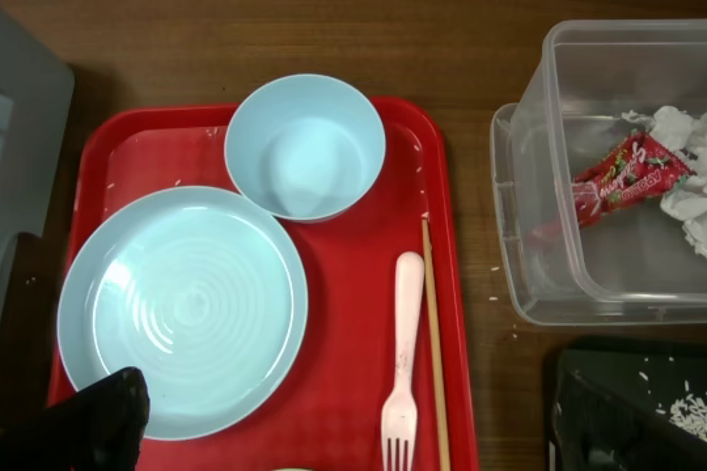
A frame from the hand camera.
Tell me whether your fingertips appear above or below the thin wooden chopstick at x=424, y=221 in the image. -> below
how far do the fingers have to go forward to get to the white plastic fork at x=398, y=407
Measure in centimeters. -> 15.2cm
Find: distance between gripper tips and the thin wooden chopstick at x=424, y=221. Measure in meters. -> 0.258m
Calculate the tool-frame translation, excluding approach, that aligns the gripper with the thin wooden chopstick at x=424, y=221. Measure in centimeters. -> right 5.9cm; down 6.1cm
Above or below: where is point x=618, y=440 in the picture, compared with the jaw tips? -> below
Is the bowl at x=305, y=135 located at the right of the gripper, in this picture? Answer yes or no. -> no
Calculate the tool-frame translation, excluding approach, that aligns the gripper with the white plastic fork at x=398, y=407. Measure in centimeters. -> right 3.4cm; down 16.6cm
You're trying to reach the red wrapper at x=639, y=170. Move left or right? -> right
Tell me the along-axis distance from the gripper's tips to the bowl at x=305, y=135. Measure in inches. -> 11.5in
